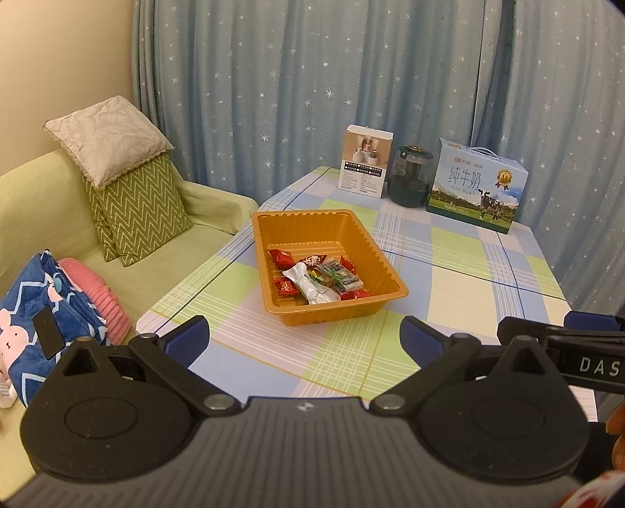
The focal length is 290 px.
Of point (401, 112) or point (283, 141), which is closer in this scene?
point (401, 112)

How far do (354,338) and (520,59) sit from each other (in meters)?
0.950

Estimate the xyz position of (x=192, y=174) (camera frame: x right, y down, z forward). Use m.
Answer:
(-0.573, -0.375, 1.381)

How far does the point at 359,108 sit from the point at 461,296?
734 mm

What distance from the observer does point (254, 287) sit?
0.501 meters

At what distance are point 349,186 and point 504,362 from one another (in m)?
0.821

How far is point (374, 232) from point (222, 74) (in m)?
0.955

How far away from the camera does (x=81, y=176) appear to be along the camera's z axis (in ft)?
2.793

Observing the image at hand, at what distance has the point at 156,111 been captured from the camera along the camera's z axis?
1.206 m

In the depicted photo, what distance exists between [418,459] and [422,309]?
0.480 metres

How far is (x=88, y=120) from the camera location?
0.827 meters

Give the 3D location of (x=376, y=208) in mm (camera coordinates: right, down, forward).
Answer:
(196, -108, 782)

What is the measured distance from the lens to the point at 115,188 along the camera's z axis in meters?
0.909

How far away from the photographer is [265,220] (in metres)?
0.581

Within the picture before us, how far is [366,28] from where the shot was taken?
2.501 ft

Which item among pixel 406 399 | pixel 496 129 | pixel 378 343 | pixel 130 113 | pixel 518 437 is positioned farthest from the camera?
pixel 130 113

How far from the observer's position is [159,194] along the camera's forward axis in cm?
107.9

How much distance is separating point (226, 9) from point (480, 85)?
40.18 inches

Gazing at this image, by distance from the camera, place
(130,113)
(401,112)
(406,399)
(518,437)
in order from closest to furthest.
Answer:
1. (518,437)
2. (406,399)
3. (401,112)
4. (130,113)

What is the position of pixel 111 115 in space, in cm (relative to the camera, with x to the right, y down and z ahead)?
(-79.1, -54.2, 91.0)

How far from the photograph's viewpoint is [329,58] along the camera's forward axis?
86.6 cm

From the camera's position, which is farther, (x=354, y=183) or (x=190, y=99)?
(x=190, y=99)

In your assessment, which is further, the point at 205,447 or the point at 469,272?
the point at 469,272
